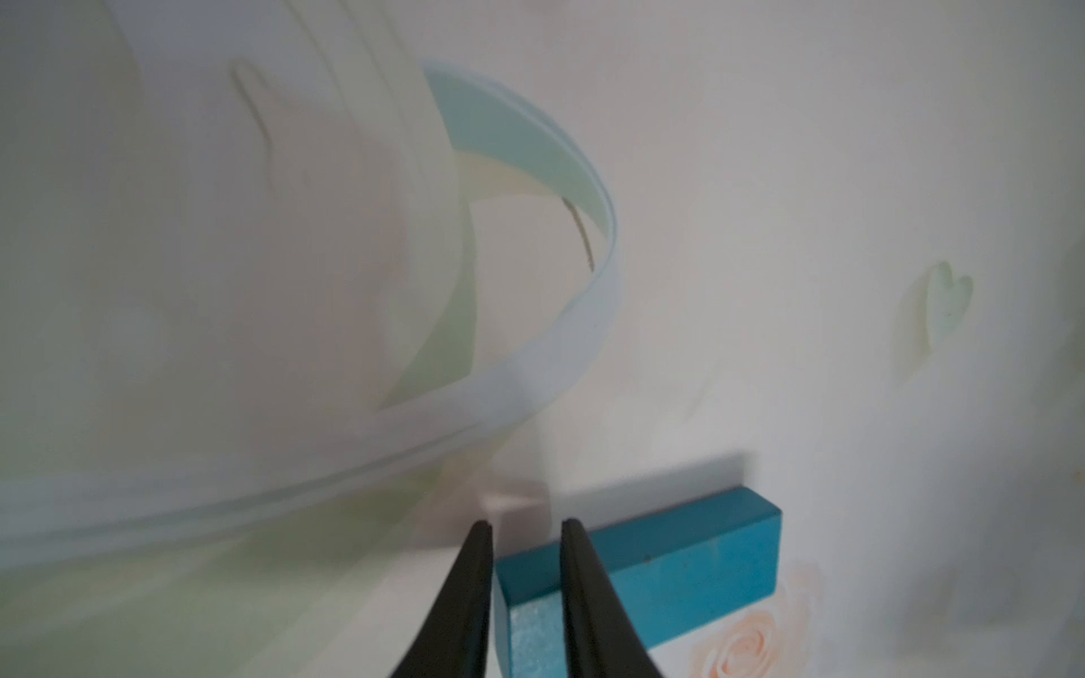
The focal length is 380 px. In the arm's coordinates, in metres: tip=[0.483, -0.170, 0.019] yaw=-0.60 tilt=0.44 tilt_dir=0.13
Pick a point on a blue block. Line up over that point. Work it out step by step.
Blue block: pixel (691, 559)
Where the gripper would land: (523, 524)
Offset right in the picture ≈ 0.046 m
Offset up in the picture ≈ -0.013 m
Picture right, in the arm's axes = (cos(yaw), sin(yaw)) = (cos(-0.60), sin(-0.60)) = (0.825, -0.565)
Picture up, in the arm's axes = (-sin(yaw), cos(yaw)) = (0.565, 0.825)
Move = offset right × picture right + offset up × picture up = 0.046 × (0.825, -0.565) + (-0.013) × (0.565, 0.825) = (0.031, -0.037) m
Goal = tip + move = (0.483, -0.170) + (0.031, -0.037) = (0.514, -0.207) m
Distance to move = √(0.031² + (-0.037)²) = 0.048 m
Already lined up (within 0.02 m)? 0.048 ≥ 0.02, so no
